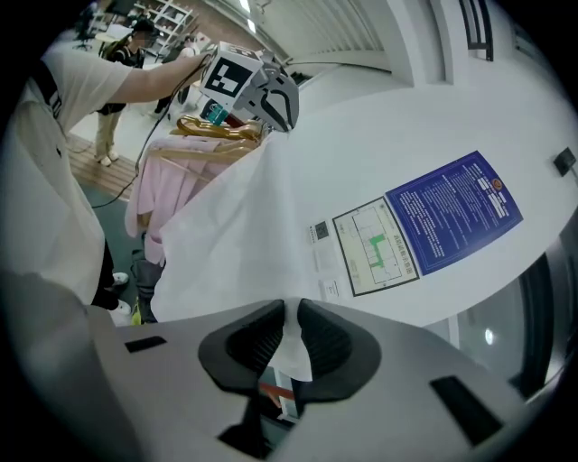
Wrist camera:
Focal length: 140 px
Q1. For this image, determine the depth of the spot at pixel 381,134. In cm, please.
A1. 49.0 centimeters

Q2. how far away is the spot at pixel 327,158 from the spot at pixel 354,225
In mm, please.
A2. 395 millimeters

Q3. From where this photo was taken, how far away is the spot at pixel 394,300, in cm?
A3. 33.1 centimeters

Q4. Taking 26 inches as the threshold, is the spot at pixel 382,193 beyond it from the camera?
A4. no

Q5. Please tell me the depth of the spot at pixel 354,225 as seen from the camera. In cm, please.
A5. 47.7 centimeters

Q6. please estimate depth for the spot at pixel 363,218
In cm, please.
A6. 46.1 centimeters

